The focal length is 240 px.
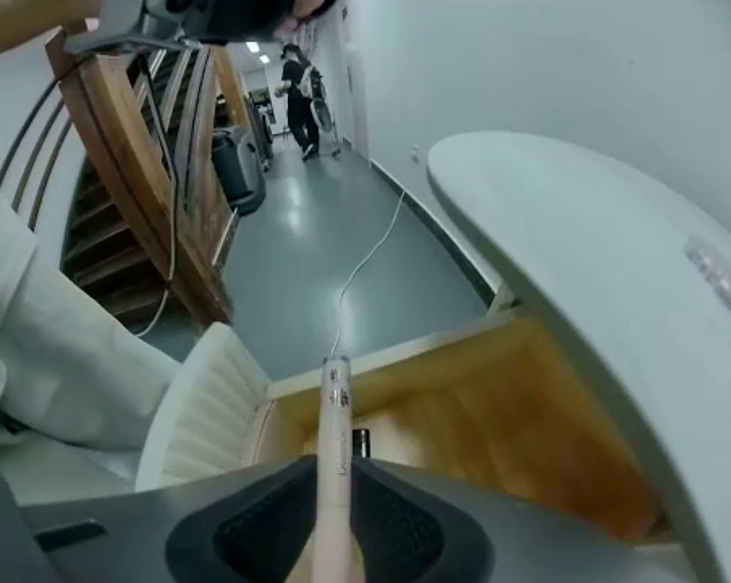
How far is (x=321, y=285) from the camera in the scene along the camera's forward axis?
124.7 centimetres

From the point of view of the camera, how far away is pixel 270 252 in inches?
58.46

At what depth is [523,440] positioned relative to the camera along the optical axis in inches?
8.22

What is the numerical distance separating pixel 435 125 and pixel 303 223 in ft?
3.438

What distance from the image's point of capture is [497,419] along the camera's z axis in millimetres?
230

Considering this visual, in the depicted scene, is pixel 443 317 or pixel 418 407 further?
pixel 443 317

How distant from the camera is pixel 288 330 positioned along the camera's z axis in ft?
3.400

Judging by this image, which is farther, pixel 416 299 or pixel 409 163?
pixel 409 163

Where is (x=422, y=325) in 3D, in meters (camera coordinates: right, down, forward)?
(0.250, 0.142, 1.049)

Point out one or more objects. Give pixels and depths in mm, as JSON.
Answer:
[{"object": "pale makeup stick", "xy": [333, 409], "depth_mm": 112}, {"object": "wooden drawer", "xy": [507, 409], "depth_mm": 236}]

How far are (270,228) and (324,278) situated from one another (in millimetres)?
757

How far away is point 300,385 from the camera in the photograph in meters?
0.179

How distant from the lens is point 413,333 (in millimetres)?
1020

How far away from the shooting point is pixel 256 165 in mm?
2113

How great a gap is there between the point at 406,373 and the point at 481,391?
0.111 m

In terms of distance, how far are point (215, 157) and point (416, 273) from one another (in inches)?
68.24

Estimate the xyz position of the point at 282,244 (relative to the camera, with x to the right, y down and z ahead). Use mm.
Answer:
(-530, -315, 1542)

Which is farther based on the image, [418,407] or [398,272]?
[398,272]
